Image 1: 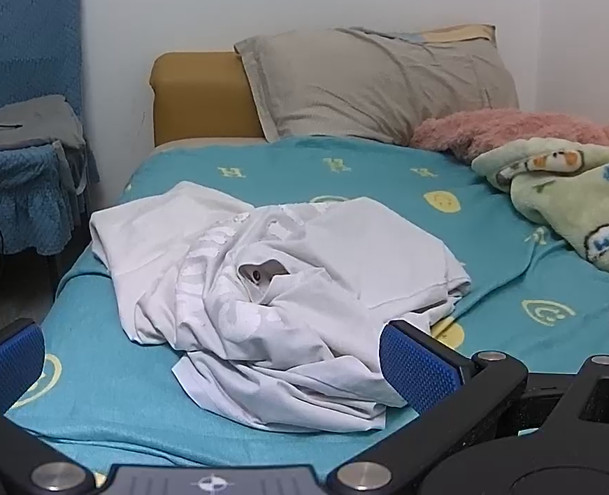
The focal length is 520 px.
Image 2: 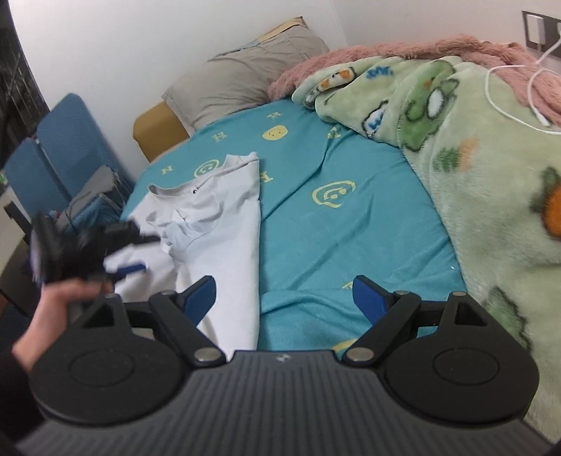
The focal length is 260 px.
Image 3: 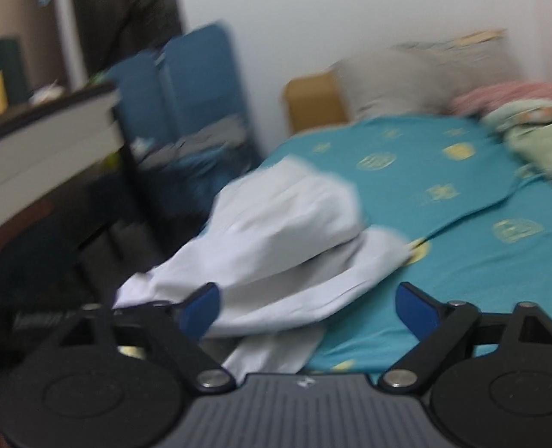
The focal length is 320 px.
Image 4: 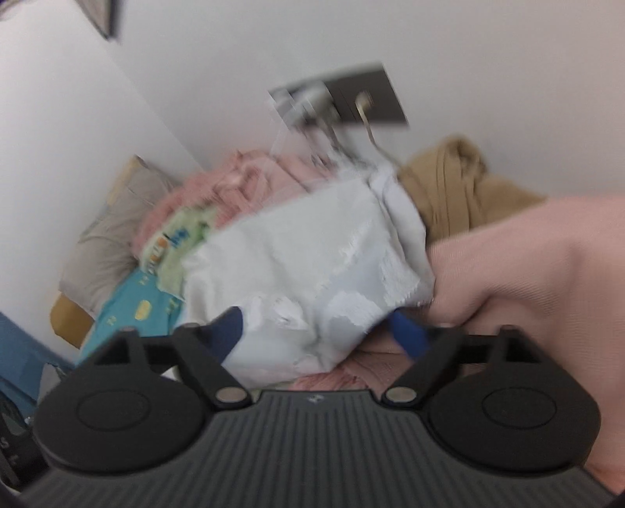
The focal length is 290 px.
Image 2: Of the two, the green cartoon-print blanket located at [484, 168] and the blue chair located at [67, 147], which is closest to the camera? the green cartoon-print blanket
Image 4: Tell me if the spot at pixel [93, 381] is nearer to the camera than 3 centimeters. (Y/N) N
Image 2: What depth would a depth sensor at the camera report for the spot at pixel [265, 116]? about 78.9 centimeters
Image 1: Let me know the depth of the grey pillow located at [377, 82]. about 111.0 centimeters
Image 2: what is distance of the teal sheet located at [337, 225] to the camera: about 36.0 centimeters
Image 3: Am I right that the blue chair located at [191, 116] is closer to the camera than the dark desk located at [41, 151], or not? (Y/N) N
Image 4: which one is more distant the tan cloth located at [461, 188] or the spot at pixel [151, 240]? the spot at pixel [151, 240]
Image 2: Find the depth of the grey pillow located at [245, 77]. about 86.4 centimeters
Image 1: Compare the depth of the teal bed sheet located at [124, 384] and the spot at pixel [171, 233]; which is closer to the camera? the teal bed sheet located at [124, 384]
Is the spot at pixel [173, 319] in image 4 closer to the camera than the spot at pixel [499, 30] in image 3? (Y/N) Y
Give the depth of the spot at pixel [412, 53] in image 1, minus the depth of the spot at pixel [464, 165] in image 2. 92.1 centimeters
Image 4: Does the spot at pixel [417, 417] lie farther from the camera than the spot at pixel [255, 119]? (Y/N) N
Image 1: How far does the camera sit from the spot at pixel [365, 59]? about 111.4 centimeters
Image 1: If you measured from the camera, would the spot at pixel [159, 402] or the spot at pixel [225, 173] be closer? the spot at pixel [159, 402]
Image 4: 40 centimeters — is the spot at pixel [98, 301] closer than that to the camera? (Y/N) N
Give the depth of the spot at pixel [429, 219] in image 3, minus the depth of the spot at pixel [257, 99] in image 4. -8.2 centimeters
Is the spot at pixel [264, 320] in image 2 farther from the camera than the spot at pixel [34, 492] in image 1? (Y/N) Y
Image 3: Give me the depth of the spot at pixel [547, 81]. about 83.8 centimeters
